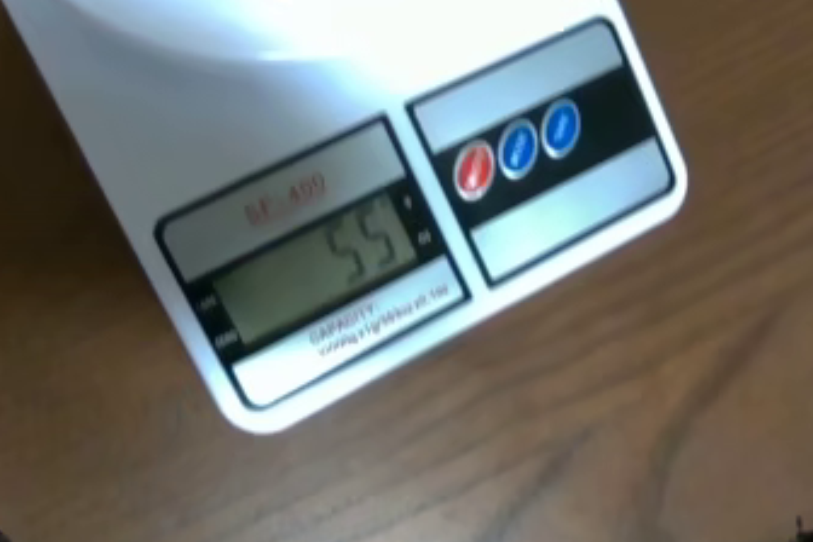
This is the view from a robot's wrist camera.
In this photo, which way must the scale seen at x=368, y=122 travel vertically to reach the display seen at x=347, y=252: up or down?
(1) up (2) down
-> (2)
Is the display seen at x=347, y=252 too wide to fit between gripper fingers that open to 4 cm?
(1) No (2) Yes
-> (1)
